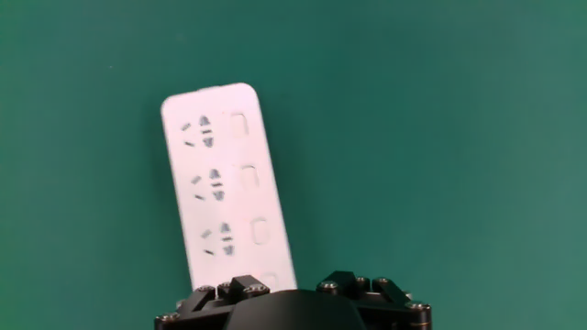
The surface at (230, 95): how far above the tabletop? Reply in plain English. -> The surface at (230, 95) is 28 mm above the tabletop.
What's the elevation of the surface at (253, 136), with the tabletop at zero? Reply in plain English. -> Relative to the tabletop, the height of the surface at (253, 136) is 27 mm.
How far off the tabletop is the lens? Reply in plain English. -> The camera is 342 mm above the tabletop.
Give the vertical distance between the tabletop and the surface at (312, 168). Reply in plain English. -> Relative to the tabletop, the height of the surface at (312, 168) is 0 mm.
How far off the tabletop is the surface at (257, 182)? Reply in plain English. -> Measured up from the tabletop, the surface at (257, 182) is at 27 mm.
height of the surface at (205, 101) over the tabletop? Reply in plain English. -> The surface at (205, 101) is 28 mm above the tabletop.
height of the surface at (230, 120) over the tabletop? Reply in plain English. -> The surface at (230, 120) is 28 mm above the tabletop.
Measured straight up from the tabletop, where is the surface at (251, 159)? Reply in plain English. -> Relative to the tabletop, the height of the surface at (251, 159) is 27 mm.
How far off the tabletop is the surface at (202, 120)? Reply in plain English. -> Measured up from the tabletop, the surface at (202, 120) is at 28 mm.
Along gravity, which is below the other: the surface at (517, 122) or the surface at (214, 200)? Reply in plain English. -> The one that's lower is the surface at (517, 122).
